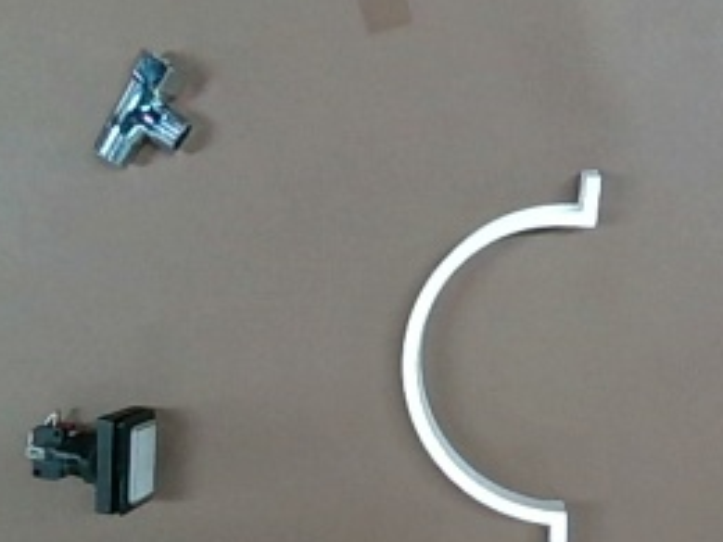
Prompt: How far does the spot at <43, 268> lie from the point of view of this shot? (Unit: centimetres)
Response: 58.2

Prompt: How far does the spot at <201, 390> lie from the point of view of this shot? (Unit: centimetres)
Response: 57.7

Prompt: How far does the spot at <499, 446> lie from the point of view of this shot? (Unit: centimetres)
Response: 56.0

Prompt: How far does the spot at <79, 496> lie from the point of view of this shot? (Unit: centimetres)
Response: 59.0

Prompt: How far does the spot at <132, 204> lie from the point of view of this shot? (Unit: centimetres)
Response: 57.4

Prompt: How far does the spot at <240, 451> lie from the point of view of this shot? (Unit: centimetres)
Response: 57.7

